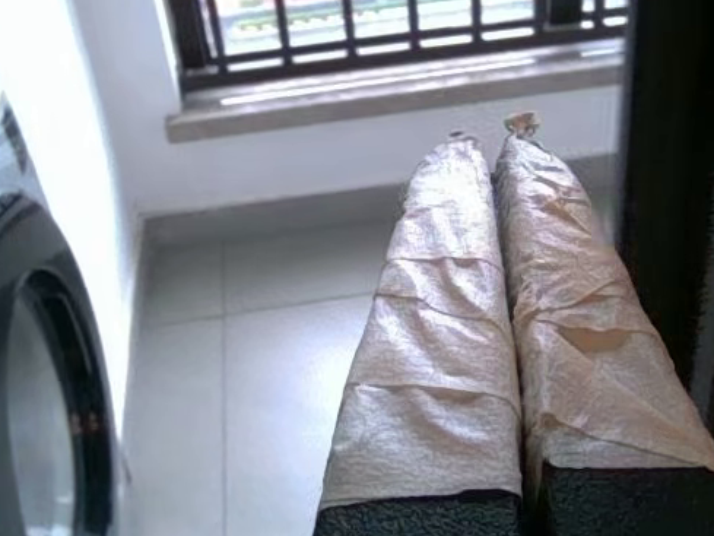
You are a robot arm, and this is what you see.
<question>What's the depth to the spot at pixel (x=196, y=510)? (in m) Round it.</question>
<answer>1.48m</answer>
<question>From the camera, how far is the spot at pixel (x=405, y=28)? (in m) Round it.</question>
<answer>2.01m</answer>
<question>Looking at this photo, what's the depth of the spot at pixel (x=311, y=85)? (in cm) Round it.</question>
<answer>197cm</answer>
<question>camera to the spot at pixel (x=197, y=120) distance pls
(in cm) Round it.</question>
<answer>188cm</answer>
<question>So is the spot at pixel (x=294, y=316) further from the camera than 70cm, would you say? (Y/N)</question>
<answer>Y</answer>
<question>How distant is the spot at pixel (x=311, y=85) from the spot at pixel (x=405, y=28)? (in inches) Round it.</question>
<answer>10in</answer>
